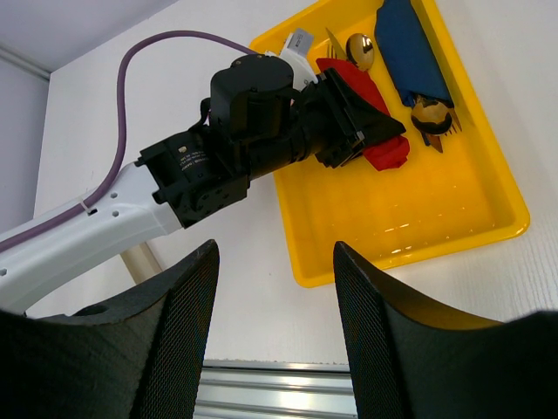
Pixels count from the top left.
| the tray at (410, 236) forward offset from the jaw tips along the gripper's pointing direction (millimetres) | 156 |
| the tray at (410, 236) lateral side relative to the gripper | right |
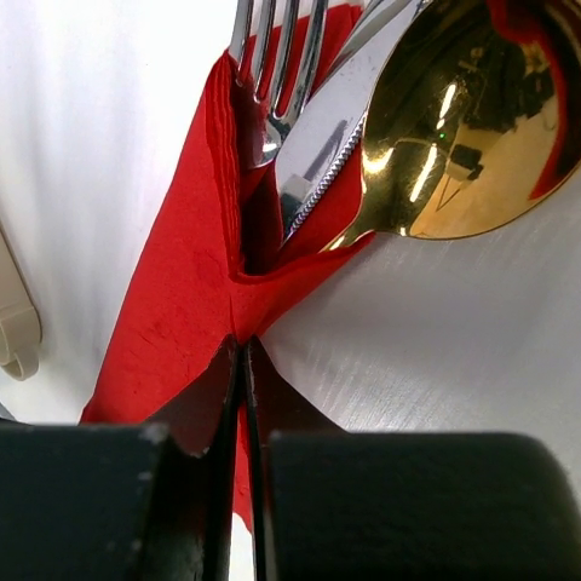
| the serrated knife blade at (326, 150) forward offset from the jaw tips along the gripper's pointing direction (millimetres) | 10 |
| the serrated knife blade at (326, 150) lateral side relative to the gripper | right |
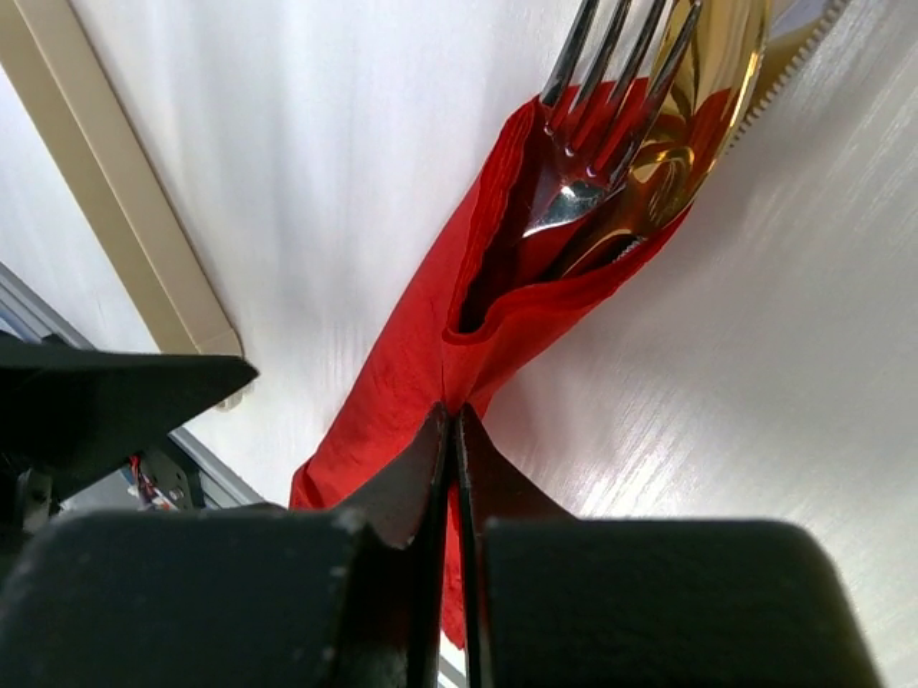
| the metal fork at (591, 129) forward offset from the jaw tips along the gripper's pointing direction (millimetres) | 26 |
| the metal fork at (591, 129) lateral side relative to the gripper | right |
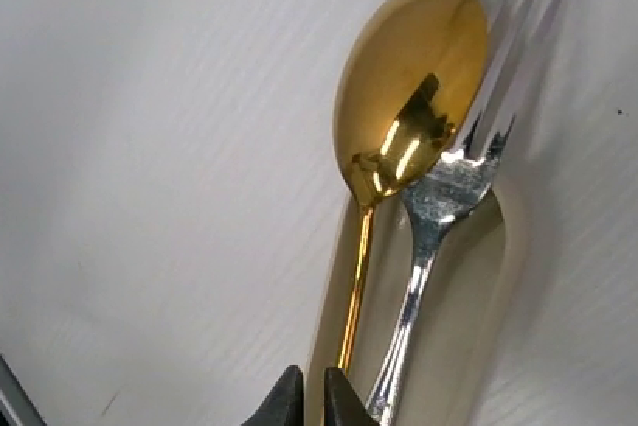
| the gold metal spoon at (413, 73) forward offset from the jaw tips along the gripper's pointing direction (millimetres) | 60 |
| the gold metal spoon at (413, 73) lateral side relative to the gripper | right |
